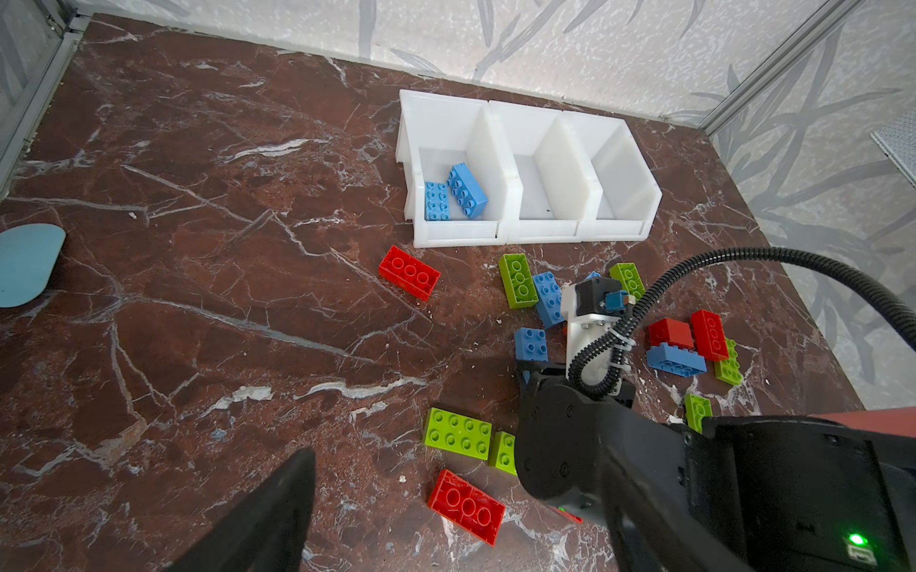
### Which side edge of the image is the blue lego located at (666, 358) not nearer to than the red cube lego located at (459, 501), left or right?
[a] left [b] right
[a] left

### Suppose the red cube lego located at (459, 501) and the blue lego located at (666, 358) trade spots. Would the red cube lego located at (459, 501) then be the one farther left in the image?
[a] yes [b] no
[b] no

